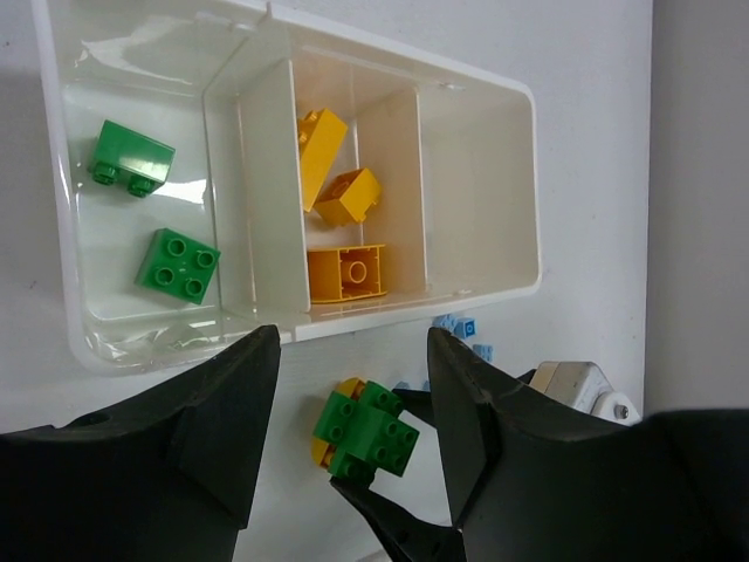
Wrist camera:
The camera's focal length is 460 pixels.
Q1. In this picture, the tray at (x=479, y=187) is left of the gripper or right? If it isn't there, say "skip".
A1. right

